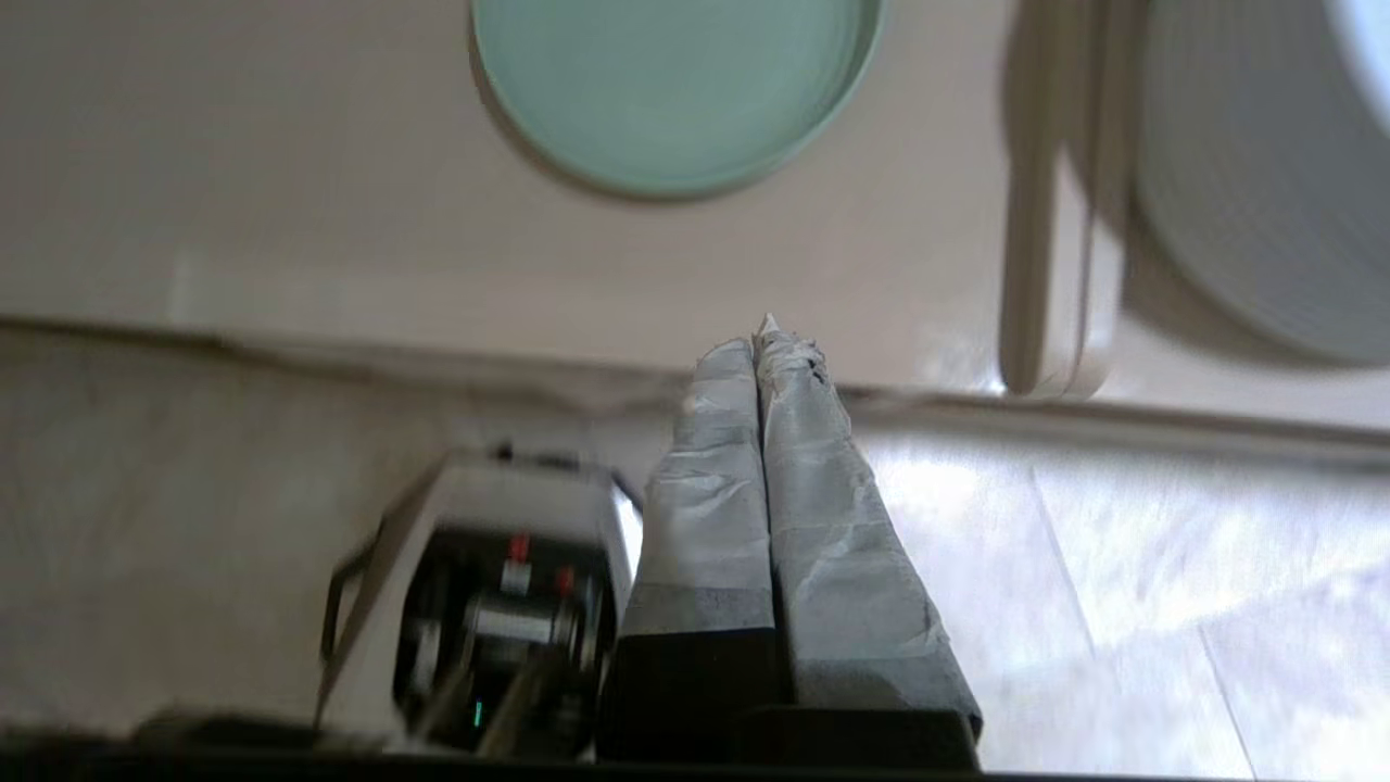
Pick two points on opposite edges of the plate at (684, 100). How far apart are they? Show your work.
True size ~ 18.5 cm
Opposite edges: (484, 100), (847, 100)
Apparent size = 847 - 484 = 363 px
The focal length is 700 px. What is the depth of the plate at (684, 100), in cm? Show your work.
Distance from the camera = focal length * true size / apparent size = 700 * 18.5 / 363 = 35.7 cm
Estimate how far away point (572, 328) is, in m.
0.352
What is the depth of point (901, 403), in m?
0.342
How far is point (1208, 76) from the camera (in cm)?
24.5
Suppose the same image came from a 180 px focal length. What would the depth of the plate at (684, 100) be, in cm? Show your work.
Distance from the camera = focal length * true size / apparent size = 180 * 18.5 / 363 = 9.2 cm
